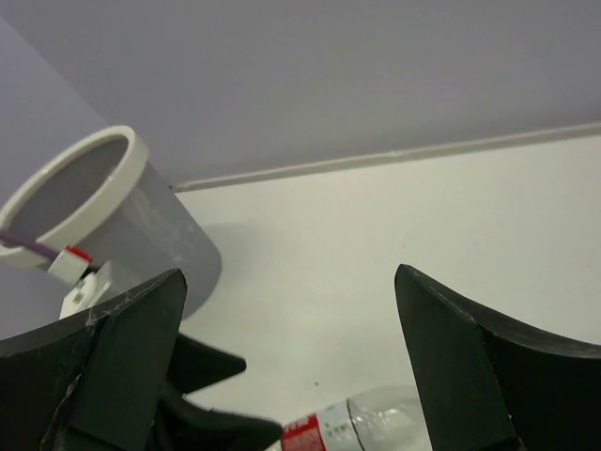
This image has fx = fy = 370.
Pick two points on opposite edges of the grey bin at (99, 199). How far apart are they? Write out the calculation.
Real size ≈ 32.9 cm
Edges: (44, 166), (219, 258)
Size in the image = √((219 - 44)² + (258 - 166)²) = 198 px
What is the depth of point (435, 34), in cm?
52.3
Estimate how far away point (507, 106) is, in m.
0.580
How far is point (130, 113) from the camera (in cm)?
81.5
